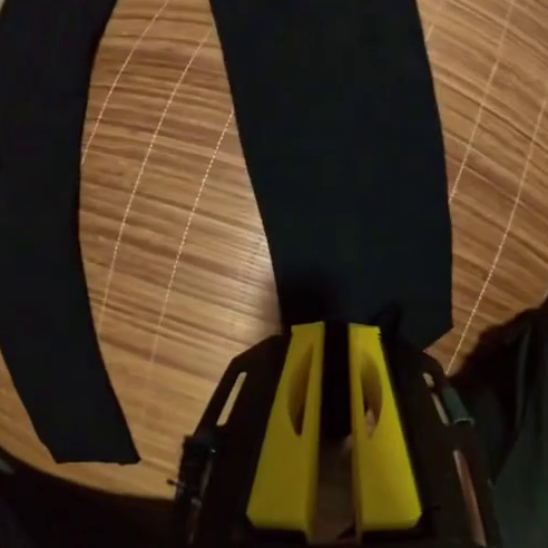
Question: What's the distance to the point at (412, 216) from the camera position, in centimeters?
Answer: I'd say 29.1cm.

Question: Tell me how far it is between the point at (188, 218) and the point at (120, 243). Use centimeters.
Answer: Roughly 7.8cm in a straight line.

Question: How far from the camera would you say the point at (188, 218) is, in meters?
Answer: The depth is 0.310m.

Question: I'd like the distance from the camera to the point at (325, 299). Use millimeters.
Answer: It's roughly 303mm from the lens.

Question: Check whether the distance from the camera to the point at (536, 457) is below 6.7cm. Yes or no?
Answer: No.

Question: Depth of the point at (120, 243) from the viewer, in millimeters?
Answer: It's 316mm away.

